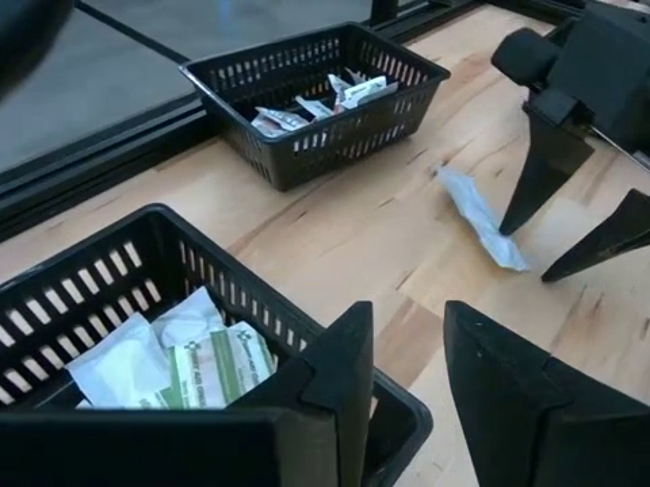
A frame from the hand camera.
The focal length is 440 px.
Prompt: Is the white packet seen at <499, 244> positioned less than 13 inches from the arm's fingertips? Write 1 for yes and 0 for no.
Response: 1

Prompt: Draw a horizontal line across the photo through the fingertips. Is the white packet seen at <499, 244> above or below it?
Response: above

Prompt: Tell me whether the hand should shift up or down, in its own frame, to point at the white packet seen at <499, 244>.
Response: down

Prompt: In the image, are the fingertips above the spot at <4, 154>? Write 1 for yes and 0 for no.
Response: 0

